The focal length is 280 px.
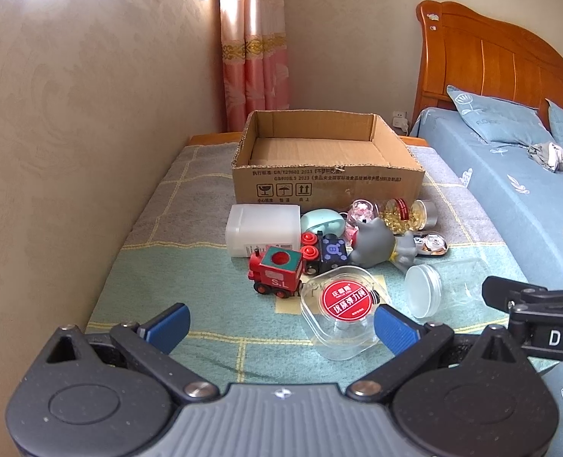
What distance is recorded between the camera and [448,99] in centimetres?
118.5

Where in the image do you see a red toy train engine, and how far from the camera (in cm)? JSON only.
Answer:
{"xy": [276, 275], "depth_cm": 26.7}

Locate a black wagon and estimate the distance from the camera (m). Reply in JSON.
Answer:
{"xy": [329, 252], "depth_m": 0.300}

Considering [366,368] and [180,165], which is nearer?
[366,368]

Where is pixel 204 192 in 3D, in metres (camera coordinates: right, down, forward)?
(-0.120, -0.057, 0.426)

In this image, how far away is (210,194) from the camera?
1.384 ft

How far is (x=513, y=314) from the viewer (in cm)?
7.9

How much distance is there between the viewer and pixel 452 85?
44.96 inches

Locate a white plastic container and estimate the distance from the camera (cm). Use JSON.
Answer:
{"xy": [263, 229], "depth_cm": 31.4}

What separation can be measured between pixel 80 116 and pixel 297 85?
53.46 inches

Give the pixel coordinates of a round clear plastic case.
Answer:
(343, 311)

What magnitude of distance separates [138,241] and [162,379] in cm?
34.4

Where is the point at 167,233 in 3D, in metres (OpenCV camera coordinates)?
(-0.156, 0.006, 0.368)

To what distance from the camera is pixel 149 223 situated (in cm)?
38.4

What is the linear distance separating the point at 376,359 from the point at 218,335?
0.15 m

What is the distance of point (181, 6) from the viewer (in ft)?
1.51

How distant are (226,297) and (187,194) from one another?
0.20 m

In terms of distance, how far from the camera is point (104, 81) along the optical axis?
282 millimetres

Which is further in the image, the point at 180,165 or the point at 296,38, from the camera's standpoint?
the point at 296,38

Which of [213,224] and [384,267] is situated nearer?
[384,267]

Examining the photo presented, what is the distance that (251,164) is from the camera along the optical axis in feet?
1.53

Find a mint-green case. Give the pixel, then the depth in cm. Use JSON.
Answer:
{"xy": [322, 222], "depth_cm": 34.8}
